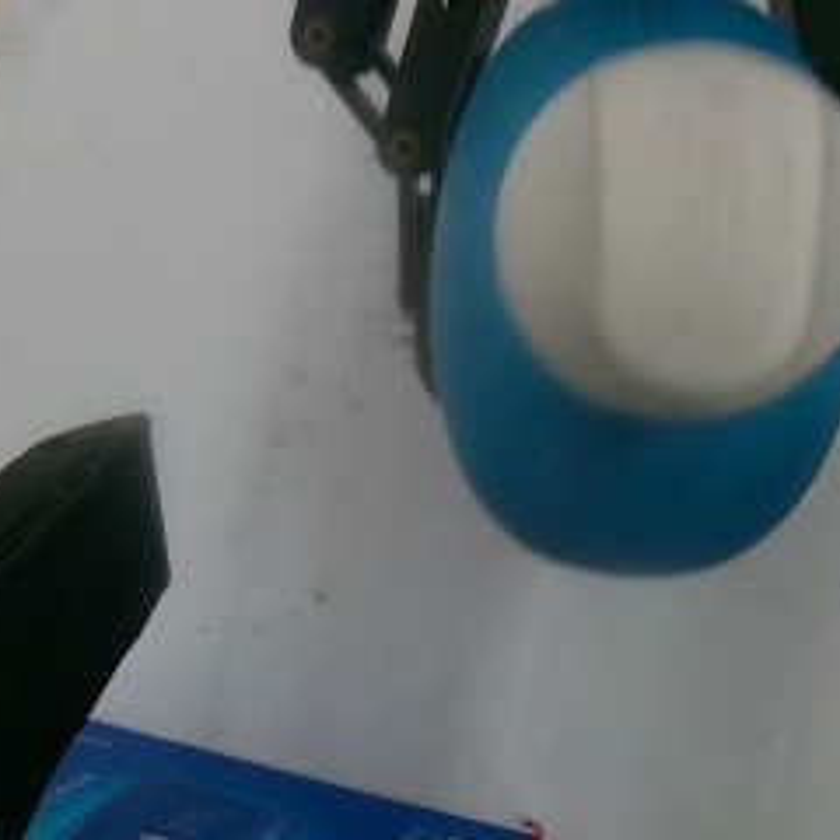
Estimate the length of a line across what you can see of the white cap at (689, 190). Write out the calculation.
True size ≈ 3.1 cm
Opposite edges: (689, 47), (689, 414)
Apparent size = 414 − 47 = 367 px
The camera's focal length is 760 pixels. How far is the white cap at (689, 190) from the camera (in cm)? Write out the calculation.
Depth = focal length × true size ÷ apparent size = 760 × 3.1 ÷ 367 = 6.4 cm
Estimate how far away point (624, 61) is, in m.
0.065
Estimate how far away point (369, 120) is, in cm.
13.2
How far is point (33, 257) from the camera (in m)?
0.394
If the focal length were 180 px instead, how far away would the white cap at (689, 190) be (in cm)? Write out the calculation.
Depth = focal length × true size ÷ apparent size = 180 × 3.1 ÷ 367 = 1.5 cm
